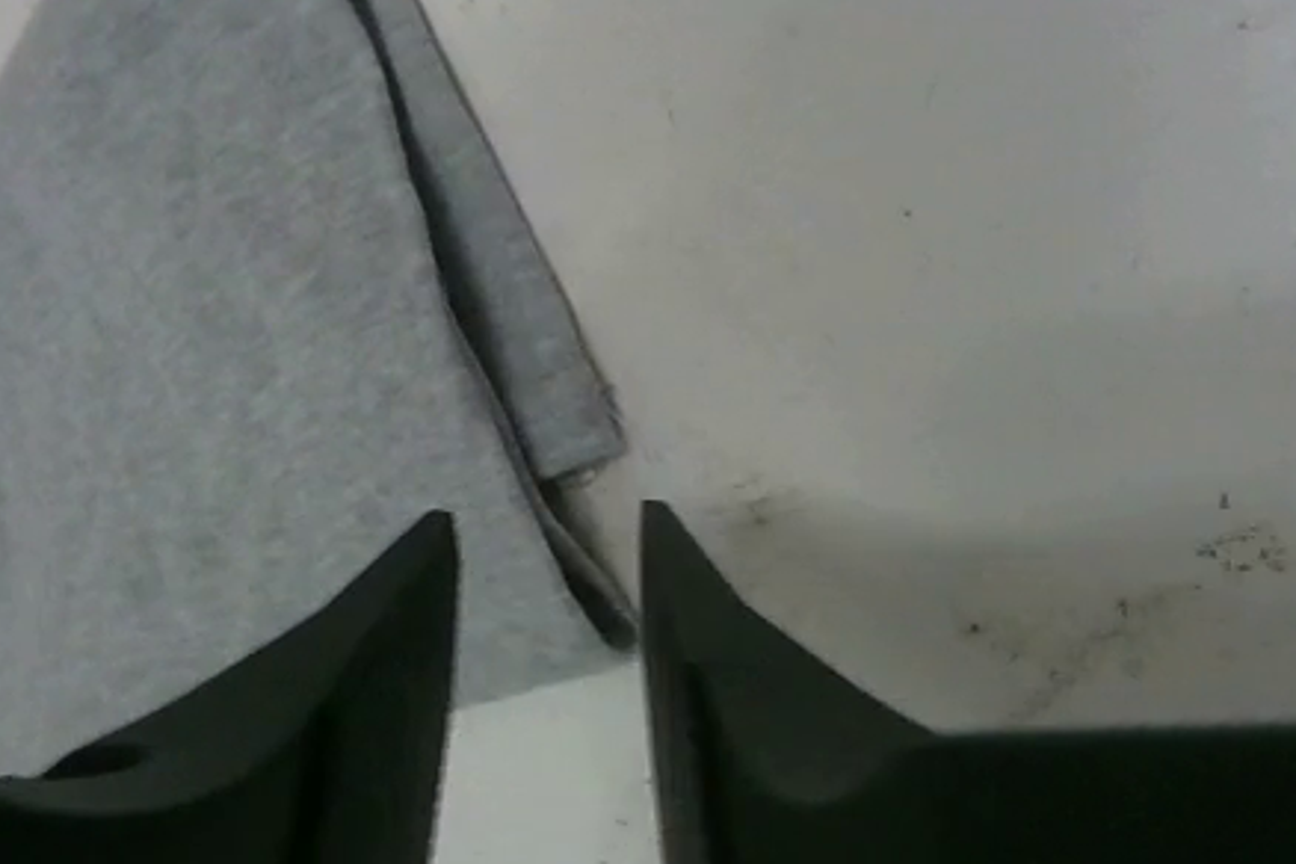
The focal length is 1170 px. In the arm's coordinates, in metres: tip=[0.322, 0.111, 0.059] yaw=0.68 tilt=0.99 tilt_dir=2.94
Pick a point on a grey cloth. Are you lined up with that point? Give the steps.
Grey cloth: at (220, 312)
Going straight down, the gripper lands at: (721, 476)
Gap right in the picture ≈ -0.135 m
Gap up in the picture ≈ 0.016 m
Picture right, in the arm's axes = (cos(yaw), sin(yaw)) = (cos(0.68), sin(0.68)) = (0.778, 0.629)
Picture up, in the arm's axes = (-sin(yaw), cos(yaw)) = (-0.629, 0.778)
Move = gap right × picture right + gap up × picture up = -0.135 × (0.778, 0.629) + 0.016 × (-0.629, 0.778) = (-0.115, -0.072) m
Target = tip + move = (0.322, 0.111) + (-0.115, -0.072) = (0.207, 0.039) m
Distance to move = √((-0.115)² + (-0.072)²) = 0.136 m
Lined up (within 0.02 m)? 0.136 ≥ 0.02, so no
